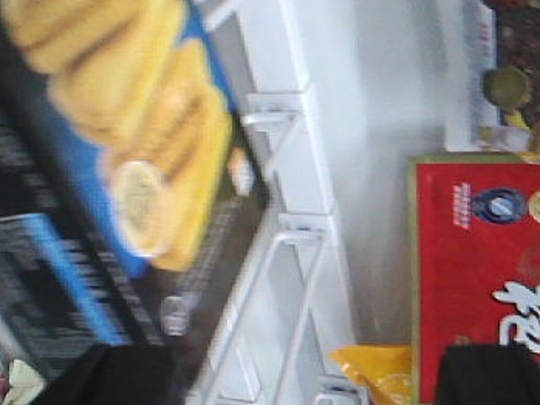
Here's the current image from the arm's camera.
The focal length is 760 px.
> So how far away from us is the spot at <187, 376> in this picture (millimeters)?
250 millimeters
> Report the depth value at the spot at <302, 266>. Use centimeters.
51.2 centimeters
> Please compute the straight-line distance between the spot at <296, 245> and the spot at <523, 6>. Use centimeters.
22.4 centimeters
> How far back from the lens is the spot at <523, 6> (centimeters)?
33.2 centimeters
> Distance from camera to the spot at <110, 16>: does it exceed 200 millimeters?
no
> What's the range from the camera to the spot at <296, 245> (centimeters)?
49.9 centimeters
